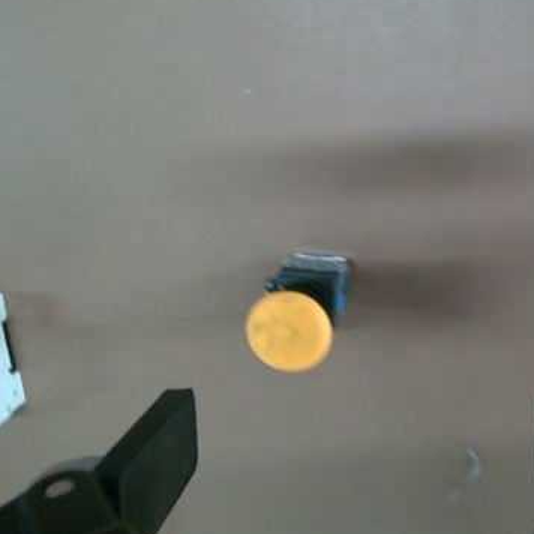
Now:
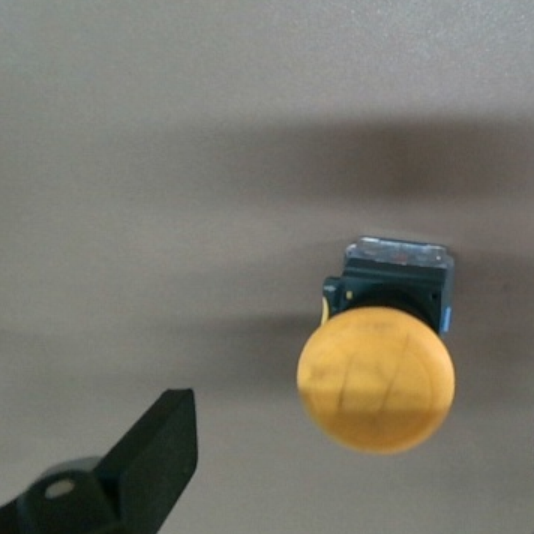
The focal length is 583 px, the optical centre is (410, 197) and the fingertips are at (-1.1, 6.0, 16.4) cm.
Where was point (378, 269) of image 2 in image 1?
[300, 272]
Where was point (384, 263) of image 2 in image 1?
[304, 269]
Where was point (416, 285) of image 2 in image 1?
[320, 281]
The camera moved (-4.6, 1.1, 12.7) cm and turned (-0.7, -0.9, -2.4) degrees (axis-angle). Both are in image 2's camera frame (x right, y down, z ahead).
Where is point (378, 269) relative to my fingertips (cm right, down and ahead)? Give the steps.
In image 1: (300, 272)
Lens distortion: small
Corrected for the turn = (300, 272) rotated by (0.7, 0.9, 2.4) degrees = (307, 260)
Shift in x = 307 - 378 = -71 px
Pixels from centre = 307 - 410 = -103 px
Depth = (focal length × move right - pixels from centre × move ahead) / shift = (583 × (-4.6) - (-103) × 12.7) / (-71) = (-2681.8 - (-1308.1)) / (-71) = -1373.7 / (-71) = 19.3 cm
Right of the camera = (x - centre x) × depth / focal length = (378 - 410) × 19.3 / 583 = -1.1 cm
Down from the camera = (y - centre y) × depth / focal length = (269 - 197) × 19.3 / 583 = 2.4 cm
From the fingertips = (right, down, depth) - fingertips = (-1.1, 2.4, 19.3) - (-1.1, 6.0, 16.4) = (0.0, -3.6, 2.9) cm
Is that point where the fingertips would close? no
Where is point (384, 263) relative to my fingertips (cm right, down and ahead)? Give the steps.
In image 1: (304, 269)
Lens distortion: small
Corrected for the turn = (304, 269) rotated by (0.7, 0.9, 2.4) degrees = (311, 257)
Shift in x = 311 - 384 = -73 px
Pixels from centre = 311 - 410 = -99 px
Depth = (focal length × move right - pixels from centre × move ahead) / shift = (583 × (-4.6) - (-99) × 12.7) / (-73) = (-2681.8 - (-1257.3)) / (-73) = -1424.5 / (-73) = 19.5 cm
Right of the camera = (x - centre x) × depth / focal length = (384 - 410) × 19.5 / 583 = -0.9 cm
Down from the camera = (y - centre y) × depth / focal length = (263 - 197) × 19.5 / 583 = 2.2 cm
From the fingertips = (right, down, depth) - fingertips = (-0.9, 2.2, 19.5) - (-1.1, 6.0, 16.4) = (0.2, -3.8, 3.1) cm
Is that point where the fingertips would close? no
